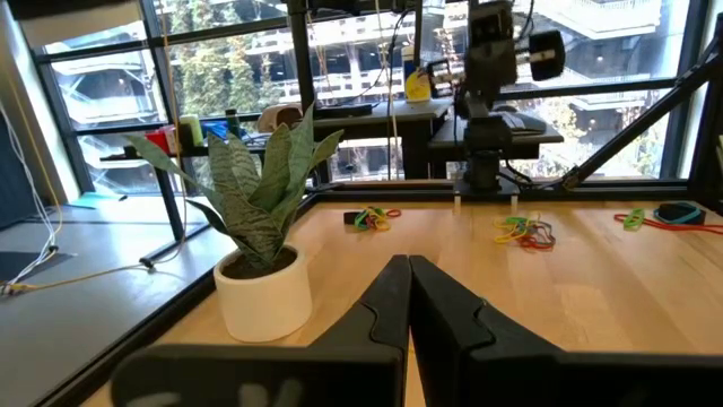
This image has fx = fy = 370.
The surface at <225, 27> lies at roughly 3.28 metres from the camera.
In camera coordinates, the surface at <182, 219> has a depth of 3.37 metres.
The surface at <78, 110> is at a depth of 4.05 metres.
